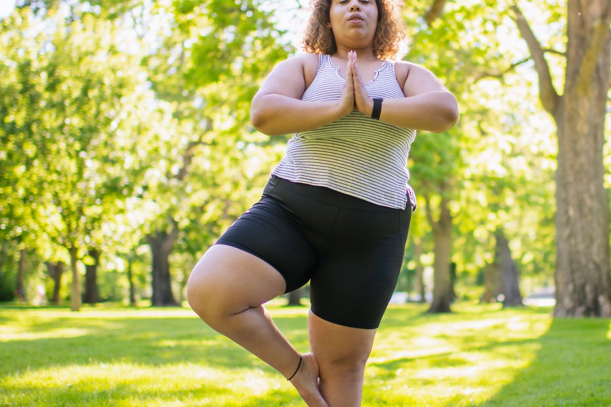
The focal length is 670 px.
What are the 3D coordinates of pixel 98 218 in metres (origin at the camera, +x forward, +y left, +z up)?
(20.20, 6.00, -0.43)

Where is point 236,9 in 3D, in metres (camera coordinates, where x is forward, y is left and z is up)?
(11.33, 1.13, 3.23)

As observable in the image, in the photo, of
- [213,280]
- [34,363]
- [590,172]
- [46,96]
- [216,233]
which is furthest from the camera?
[216,233]

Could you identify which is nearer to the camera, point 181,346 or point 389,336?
point 181,346

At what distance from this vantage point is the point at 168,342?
10393 millimetres

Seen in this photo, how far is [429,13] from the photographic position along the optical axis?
1300 cm

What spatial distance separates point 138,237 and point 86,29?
7.04 meters

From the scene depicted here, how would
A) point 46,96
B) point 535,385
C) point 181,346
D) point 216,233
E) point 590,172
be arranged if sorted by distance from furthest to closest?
point 216,233
point 46,96
point 590,172
point 181,346
point 535,385

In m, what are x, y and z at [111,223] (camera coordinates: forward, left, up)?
(20.89, 5.81, -0.61)

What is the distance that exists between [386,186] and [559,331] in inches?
356

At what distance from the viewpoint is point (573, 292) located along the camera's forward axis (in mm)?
12396

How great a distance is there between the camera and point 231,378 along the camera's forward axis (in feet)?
21.6

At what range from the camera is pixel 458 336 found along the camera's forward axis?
1170 cm

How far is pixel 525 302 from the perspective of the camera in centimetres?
5146

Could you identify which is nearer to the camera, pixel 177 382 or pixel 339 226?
pixel 339 226

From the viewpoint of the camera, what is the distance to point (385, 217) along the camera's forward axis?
2.66 m

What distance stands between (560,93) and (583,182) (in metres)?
5.02

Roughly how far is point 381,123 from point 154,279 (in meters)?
29.9

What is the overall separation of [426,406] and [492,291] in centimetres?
3621

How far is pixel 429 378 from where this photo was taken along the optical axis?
6465mm

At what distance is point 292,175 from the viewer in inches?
107

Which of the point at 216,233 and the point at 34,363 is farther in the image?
the point at 216,233

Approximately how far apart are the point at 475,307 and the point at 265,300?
30147mm
